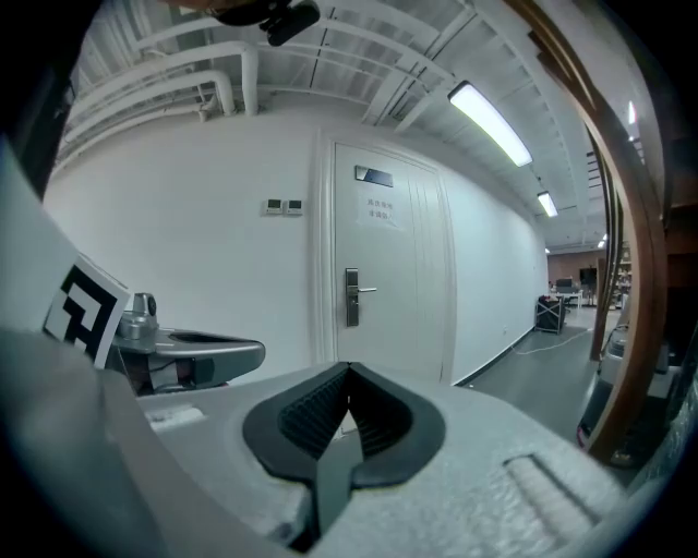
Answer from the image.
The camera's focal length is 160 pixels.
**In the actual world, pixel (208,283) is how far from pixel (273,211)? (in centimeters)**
roughly 47.8 centimeters

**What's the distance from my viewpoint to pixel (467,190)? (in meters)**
I'd say 1.358 meters.

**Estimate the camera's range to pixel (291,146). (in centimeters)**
Roughly 78.4 centimeters.

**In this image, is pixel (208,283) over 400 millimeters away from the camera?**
yes

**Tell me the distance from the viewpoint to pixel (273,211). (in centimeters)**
76.2 centimeters.

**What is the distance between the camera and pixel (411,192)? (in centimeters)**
Somewhere near 108.0 centimeters.

